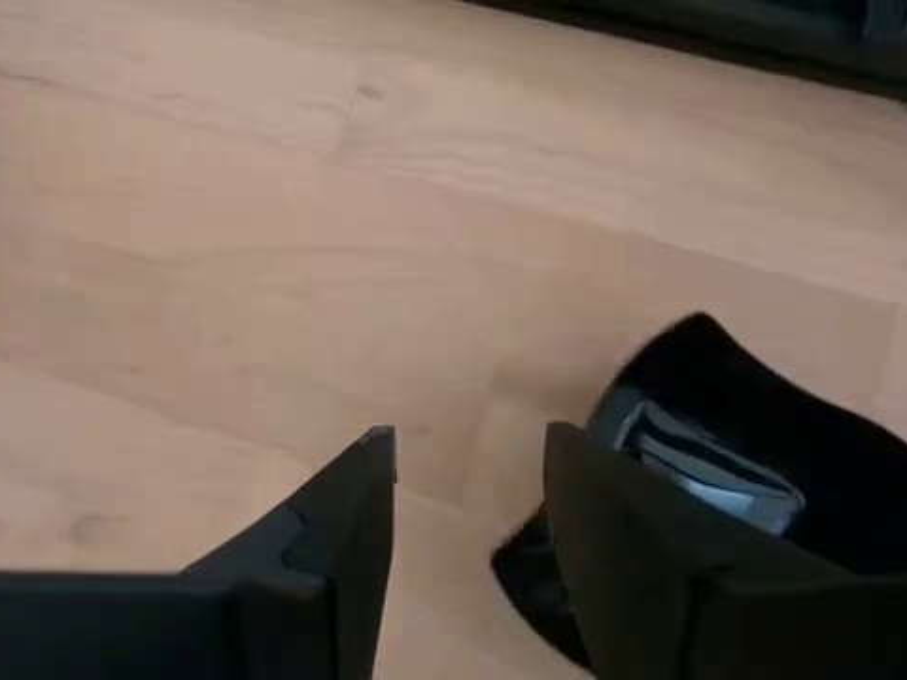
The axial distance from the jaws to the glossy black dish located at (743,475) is 2.0 in.
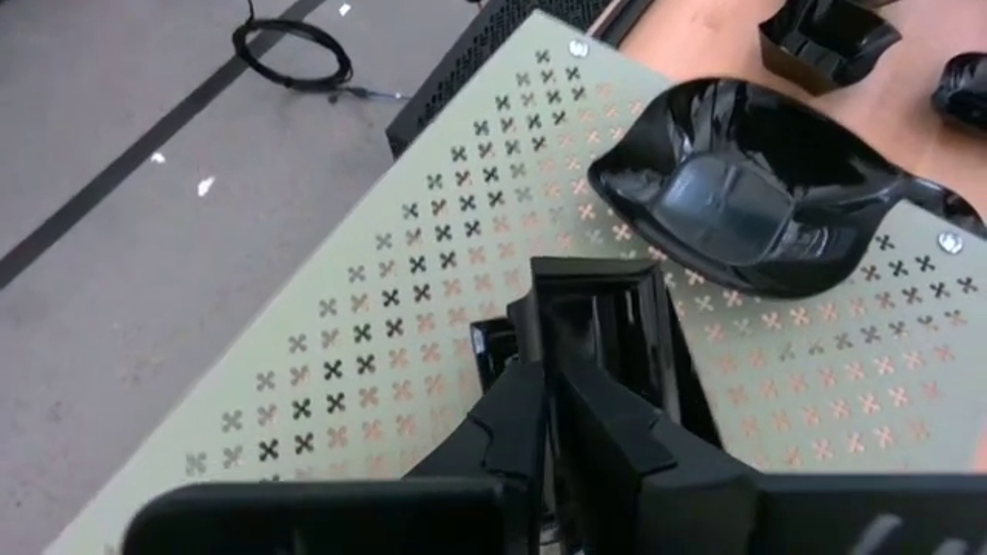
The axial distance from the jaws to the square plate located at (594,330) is 0.5 in.
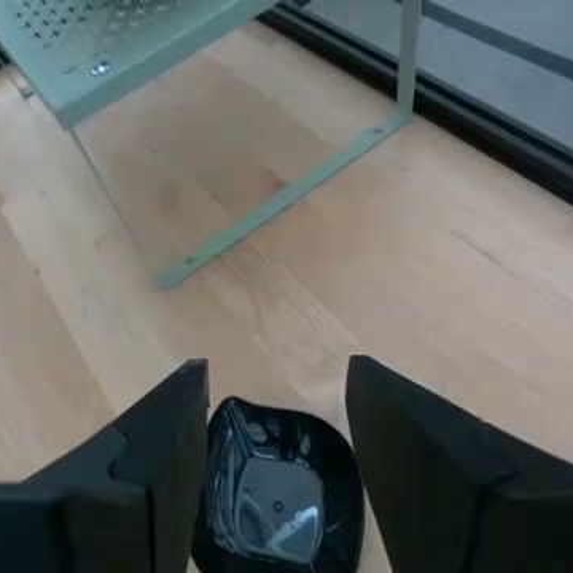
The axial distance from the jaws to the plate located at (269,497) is 3.8 in.
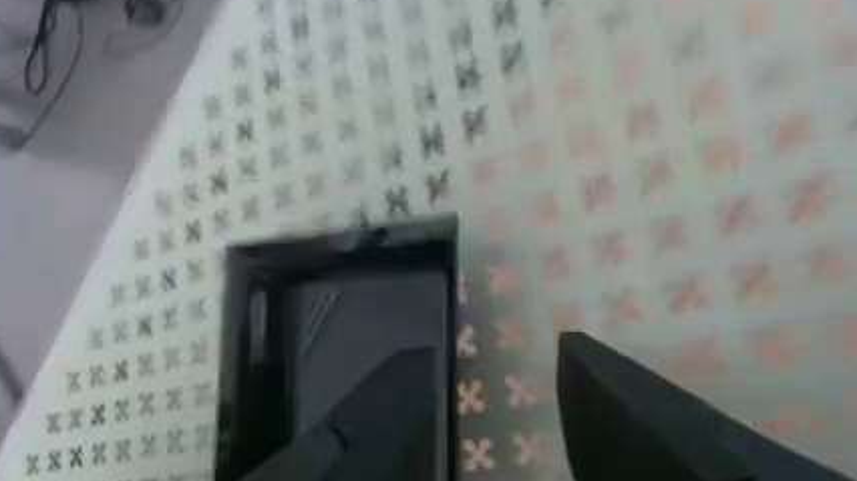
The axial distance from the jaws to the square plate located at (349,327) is 1.2 in.
